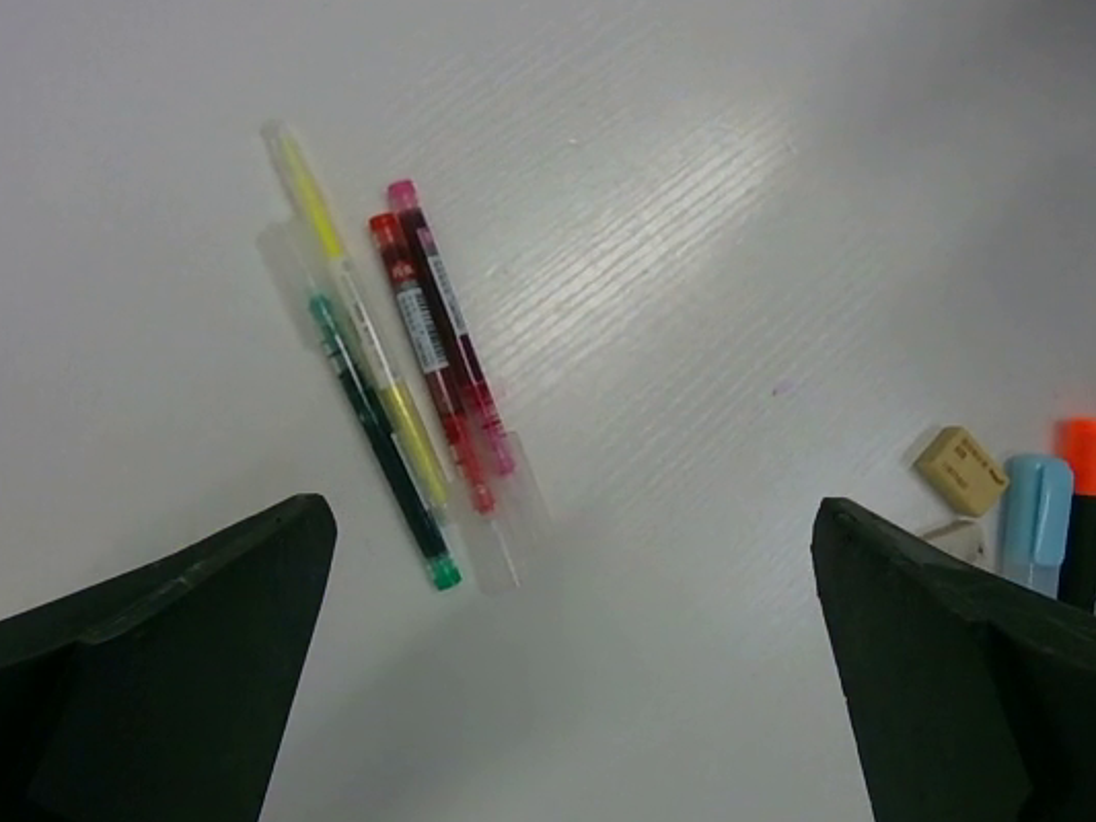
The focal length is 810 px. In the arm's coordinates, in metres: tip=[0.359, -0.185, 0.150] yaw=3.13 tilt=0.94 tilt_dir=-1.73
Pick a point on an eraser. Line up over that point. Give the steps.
Eraser: pixel (961, 473)
Spot straight below the gripper: (503, 483)
Offset right in the image ≈ 0.182 m
Offset up in the image ≈ 0.003 m
Image right, in the arm's axes = (cos(yaw), sin(yaw)) = (cos(3.13), sin(3.13)) = (-1.000, 0.012)
Image up, in the arm's axes = (-sin(yaw), cos(yaw)) = (-0.012, -1.000)
Move = offset right × image right + offset up × image up = 0.182 × (-1.000, 0.012) + 0.003 × (-0.012, -1.000) = (-0.182, -0.001) m
New position = tip + move = (0.359, -0.185) + (-0.182, -0.001) = (0.177, -0.186) m
Distance to move = √((-0.182)² + (-0.001)²) = 0.182 m
Already lined up (within 0.02 m)? 0.182 ≥ 0.02, so no
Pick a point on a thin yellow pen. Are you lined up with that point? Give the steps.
Thin yellow pen: pixel (286, 155)
Spot straight below the gripper: (503, 483)
Offset right in the image ≈ -0.076 m
Offset up in the image ≈ 0.116 m
Image right, in the arm's axes = (cos(yaw), sin(yaw)) = (cos(3.13), sin(3.13)) = (-1.000, 0.012)
Image up, in the arm's axes = (-sin(yaw), cos(yaw)) = (-0.012, -1.000)
Move = offset right × image right + offset up × image up = -0.076 × (-1.000, 0.012) + 0.116 × (-0.012, -1.000) = (0.075, -0.117) m
New position = tip + move = (0.359, -0.185) + (0.075, -0.117) = (0.434, -0.302) m
Distance to move = √(0.075² + (-0.117)²) = 0.139 m
Lined up (within 0.02 m)? 0.139 ≥ 0.02, so no
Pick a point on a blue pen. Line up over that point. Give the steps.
Blue pen: pixel (1035, 525)
Spot straight below the gripper: (503, 483)
Offset right in the image ≈ 0.214 m
Offset up in the image ≈ -0.019 m
Image right, in the arm's axes = (cos(yaw), sin(yaw)) = (cos(3.13), sin(3.13)) = (-1.000, 0.012)
Image up, in the arm's axes = (-sin(yaw), cos(yaw)) = (-0.012, -1.000)
Move = offset right × image right + offset up × image up = 0.214 × (-1.000, 0.012) + (-0.019) × (-0.012, -1.000) = (-0.214, 0.022) m
New position = tip + move = (0.359, -0.185) + (-0.214, 0.022) = (0.145, -0.163) m
Distance to move = √((-0.214)² + 0.022²) = 0.215 m
Already lined up (within 0.02 m)? 0.215 ≥ 0.02, so no
